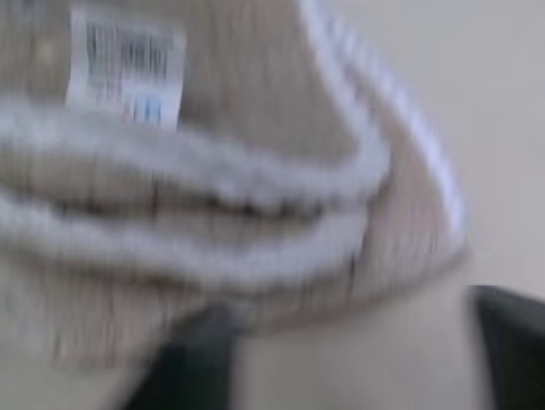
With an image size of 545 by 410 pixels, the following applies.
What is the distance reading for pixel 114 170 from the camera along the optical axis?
17.2 cm

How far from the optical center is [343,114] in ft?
0.70

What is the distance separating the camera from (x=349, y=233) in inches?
7.14

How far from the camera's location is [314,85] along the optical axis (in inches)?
8.69

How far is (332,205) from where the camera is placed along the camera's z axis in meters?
0.19

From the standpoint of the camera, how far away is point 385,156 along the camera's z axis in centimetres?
20.7

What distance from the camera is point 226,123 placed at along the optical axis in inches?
7.85

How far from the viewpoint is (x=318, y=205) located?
18.4 centimetres

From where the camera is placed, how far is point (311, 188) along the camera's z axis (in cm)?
18.4
